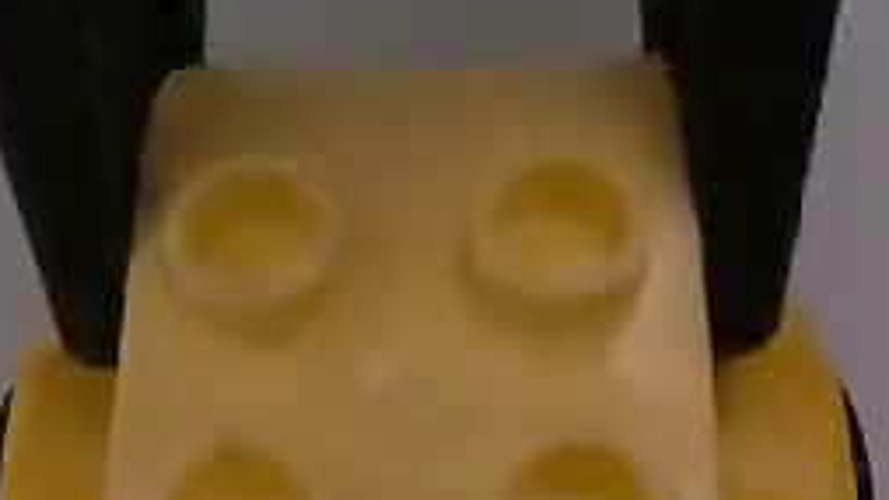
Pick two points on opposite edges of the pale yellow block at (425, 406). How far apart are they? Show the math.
Physical size ≈ 3.3 cm
Endpoints: (112, 412), (711, 402)
Size in pixels = √((711 - 112)² + (412 - 402)²) = 599 px
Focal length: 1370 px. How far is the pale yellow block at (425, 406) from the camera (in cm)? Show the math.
Depth = focal length × physical size / size in pixels = 1370 × 3.3 / 599 = 7.5 cm
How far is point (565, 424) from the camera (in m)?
0.074
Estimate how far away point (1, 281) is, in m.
0.136
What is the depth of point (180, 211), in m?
0.079
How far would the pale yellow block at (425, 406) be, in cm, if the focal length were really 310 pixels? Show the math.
Depth = focal length × physical size / size in pixels = 310 × 3.3 / 599 = 1.7 cm
